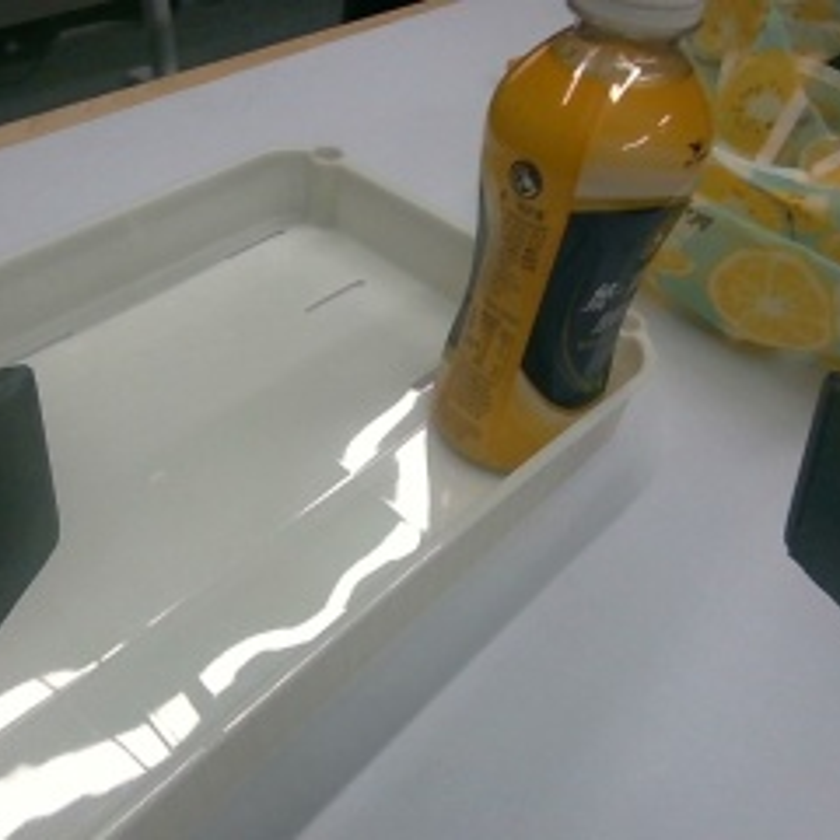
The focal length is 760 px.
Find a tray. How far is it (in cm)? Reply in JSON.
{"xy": [225, 323], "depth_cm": 32.7}
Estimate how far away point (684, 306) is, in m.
0.338
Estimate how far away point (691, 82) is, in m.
0.189
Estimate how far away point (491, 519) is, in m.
0.236
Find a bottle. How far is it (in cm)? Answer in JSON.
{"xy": [600, 113], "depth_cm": 18.4}
